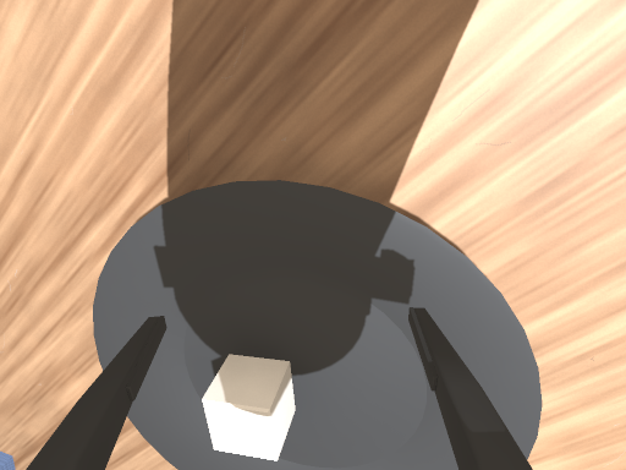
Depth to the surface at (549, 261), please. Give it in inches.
7.3
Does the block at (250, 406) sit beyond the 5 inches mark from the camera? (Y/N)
Y.
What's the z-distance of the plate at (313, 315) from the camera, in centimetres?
22.4
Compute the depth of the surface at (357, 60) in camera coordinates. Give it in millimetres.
170
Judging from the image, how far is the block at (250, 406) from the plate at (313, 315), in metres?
0.054
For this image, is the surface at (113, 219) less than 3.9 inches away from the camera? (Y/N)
N.
